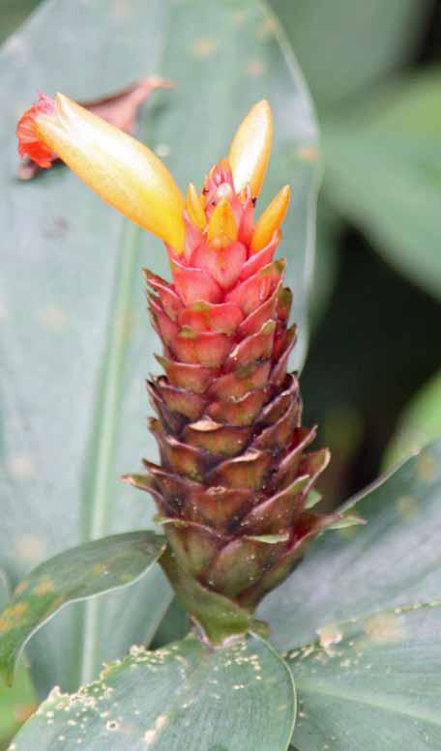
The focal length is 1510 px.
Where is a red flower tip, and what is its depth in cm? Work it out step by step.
Location: (32, 134)
Edges: (36, 163), (39, 92)
Span in pixels = √((39 - 36)² + (163 - 92)²) = 71 px
True span ≈ 1.6 cm
Distance = focal length × true span / span in pixels = 1510 × 1.6 / 71 = 34.0 cm
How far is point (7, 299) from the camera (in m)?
0.435
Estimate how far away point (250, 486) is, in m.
0.340
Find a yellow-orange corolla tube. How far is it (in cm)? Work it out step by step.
Location: (116, 169)
Edges: (54, 113), (184, 229)
Span in pixels = √((184 - 54)² + (229 - 113)²) = 174 px
True span ≈ 3.7 cm
Distance = focal length × true span / span in pixels = 1510 × 3.7 / 174 = 32.1 cm
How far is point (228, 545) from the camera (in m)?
0.346
